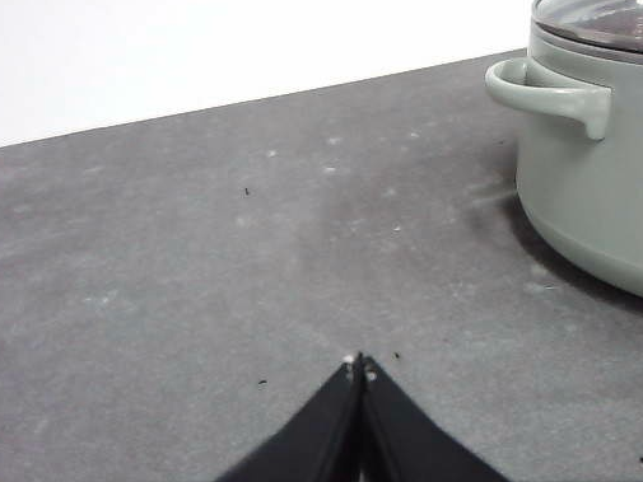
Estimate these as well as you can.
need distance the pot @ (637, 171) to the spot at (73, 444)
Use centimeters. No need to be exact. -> roughly 30 cm
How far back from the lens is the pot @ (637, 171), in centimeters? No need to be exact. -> roughly 26 cm
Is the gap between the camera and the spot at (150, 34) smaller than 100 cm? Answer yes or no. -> yes
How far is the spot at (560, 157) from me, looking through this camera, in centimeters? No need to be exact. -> roughly 30 cm
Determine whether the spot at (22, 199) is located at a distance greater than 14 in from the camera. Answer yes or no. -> yes
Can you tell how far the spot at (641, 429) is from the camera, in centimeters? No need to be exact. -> roughly 24 cm
